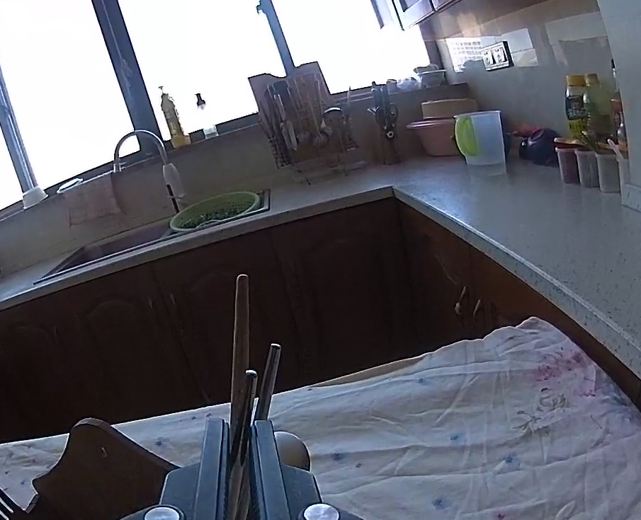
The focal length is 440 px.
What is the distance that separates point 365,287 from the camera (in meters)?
1.260

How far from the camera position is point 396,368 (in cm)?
46.7

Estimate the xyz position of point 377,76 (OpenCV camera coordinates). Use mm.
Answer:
(272, -786, 1757)

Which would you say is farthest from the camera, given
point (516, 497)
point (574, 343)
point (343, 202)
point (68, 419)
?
point (68, 419)

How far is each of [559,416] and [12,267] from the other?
208.8cm

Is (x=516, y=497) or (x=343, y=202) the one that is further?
(x=343, y=202)

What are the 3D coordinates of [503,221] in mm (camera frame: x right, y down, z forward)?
(317, -74, 707)

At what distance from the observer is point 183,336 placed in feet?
4.099

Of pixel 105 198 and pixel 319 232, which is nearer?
pixel 319 232

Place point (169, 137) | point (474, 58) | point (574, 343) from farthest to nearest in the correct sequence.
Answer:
point (169, 137) → point (474, 58) → point (574, 343)

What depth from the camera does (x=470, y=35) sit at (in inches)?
57.59

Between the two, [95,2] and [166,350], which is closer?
[166,350]

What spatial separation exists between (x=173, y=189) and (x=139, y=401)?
76.5 centimetres

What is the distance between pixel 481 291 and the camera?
2.427ft

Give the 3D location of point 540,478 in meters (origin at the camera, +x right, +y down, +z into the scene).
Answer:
(0.184, 0.160, 0.283)

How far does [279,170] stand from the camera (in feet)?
5.410

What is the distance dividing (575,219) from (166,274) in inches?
40.58

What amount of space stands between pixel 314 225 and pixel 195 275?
363 mm

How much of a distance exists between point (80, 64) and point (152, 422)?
184.0 cm

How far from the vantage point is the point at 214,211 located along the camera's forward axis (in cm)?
139.6

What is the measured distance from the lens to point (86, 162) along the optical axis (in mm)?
1766

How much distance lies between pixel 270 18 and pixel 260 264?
1167mm

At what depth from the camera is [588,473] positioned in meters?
0.271
